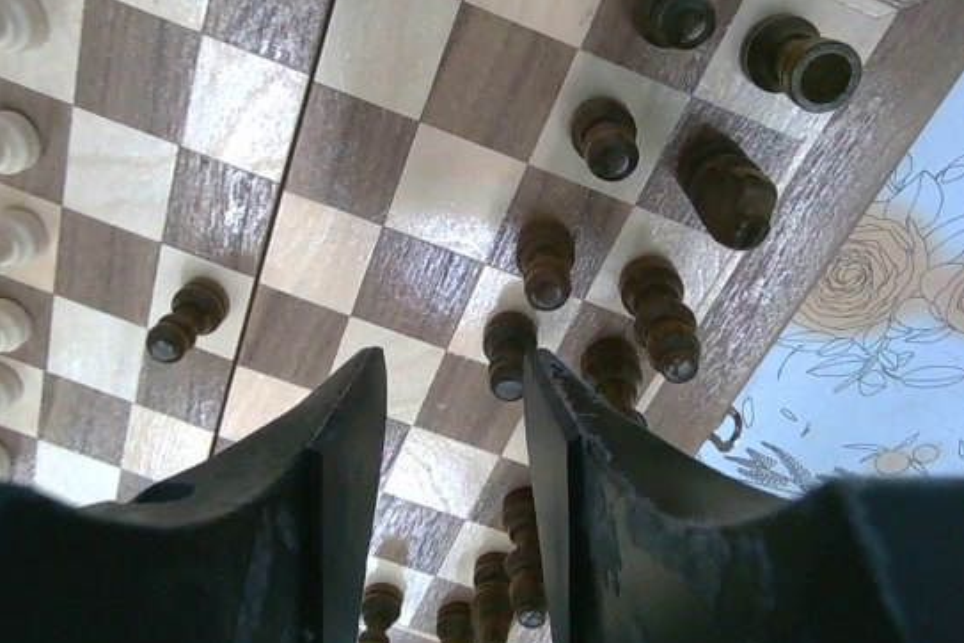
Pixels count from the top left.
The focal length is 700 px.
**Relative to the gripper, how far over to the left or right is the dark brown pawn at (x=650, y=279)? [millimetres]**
right: 51 mm

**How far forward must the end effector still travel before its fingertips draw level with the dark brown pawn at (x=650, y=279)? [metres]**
0.033 m

